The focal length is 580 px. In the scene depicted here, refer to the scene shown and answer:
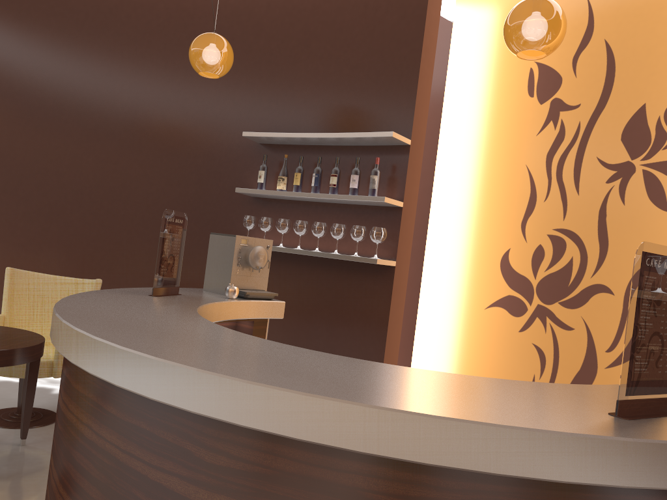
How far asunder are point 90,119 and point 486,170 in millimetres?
3503

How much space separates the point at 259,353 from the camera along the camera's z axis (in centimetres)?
157

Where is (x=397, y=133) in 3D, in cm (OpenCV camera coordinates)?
(46, -84, 417)

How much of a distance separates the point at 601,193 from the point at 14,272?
4.19 meters

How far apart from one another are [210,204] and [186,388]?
3.74 metres

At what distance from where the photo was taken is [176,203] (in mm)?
5009

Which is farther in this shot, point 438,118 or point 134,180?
point 438,118

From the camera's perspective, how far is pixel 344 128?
4.42 metres

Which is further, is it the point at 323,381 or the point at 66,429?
the point at 66,429

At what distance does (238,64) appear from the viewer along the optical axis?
4890 millimetres

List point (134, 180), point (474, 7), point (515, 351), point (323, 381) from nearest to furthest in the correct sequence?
point (323, 381)
point (515, 351)
point (474, 7)
point (134, 180)

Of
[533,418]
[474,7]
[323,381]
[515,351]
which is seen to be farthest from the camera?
[474,7]

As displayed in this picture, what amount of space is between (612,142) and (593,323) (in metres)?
1.21

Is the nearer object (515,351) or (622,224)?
(622,224)

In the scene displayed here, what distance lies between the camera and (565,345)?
3941 mm

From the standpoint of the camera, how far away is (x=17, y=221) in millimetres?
5261

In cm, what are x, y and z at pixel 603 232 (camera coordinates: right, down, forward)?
(179, -12, 383)

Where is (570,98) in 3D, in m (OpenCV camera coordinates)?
(1.68, -1.07, 4.09)

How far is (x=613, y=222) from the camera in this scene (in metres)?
3.79

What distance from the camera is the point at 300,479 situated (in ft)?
4.08

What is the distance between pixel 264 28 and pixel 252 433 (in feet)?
13.8

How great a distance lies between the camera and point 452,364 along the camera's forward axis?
4582mm

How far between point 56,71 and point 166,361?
4.84 metres
